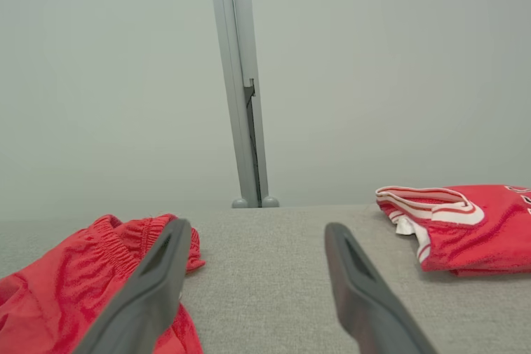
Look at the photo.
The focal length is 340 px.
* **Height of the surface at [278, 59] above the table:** 15.1 cm
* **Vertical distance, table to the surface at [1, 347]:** 3.9 cm
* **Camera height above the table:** 21.8 cm
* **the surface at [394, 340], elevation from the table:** 15.8 cm
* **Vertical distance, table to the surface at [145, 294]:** 16.5 cm
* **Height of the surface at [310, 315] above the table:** 0.0 cm
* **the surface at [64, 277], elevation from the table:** 6.1 cm
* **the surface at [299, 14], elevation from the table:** 22.3 cm
